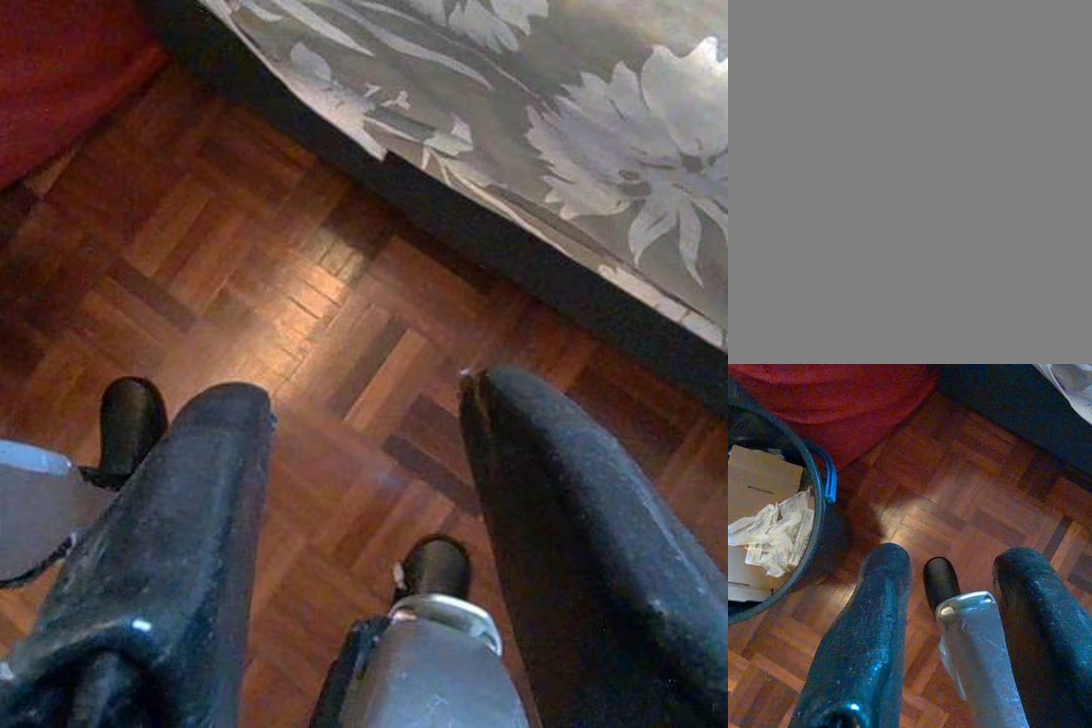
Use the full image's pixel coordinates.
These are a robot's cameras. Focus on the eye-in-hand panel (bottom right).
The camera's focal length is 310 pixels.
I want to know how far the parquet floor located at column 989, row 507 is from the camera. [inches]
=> 26.2 inches
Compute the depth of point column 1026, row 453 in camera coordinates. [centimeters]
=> 66.7 centimeters
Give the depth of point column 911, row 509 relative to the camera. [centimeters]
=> 67.6 centimeters
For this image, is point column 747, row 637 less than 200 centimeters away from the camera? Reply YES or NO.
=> YES
